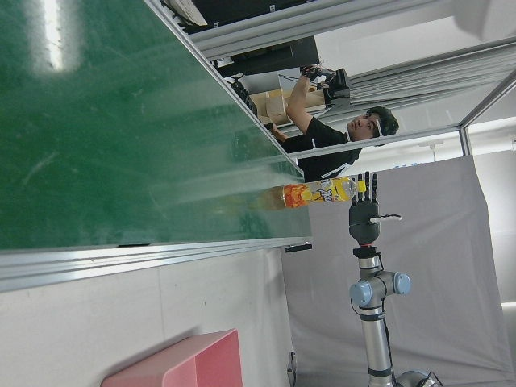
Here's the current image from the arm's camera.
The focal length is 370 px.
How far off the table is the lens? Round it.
The lens's height over the table is 17 cm.
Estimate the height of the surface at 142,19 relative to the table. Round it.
Relative to the table, the height of the surface at 142,19 is 0 cm.
